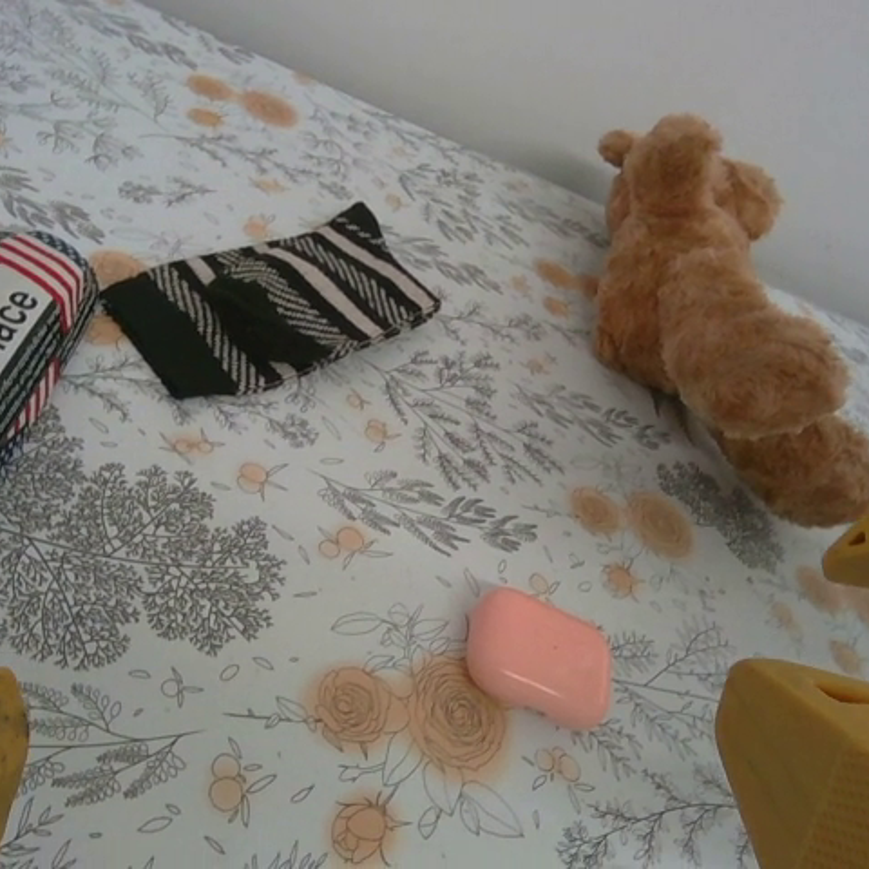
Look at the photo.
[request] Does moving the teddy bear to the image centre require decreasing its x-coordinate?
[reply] yes
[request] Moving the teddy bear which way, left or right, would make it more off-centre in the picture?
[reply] right
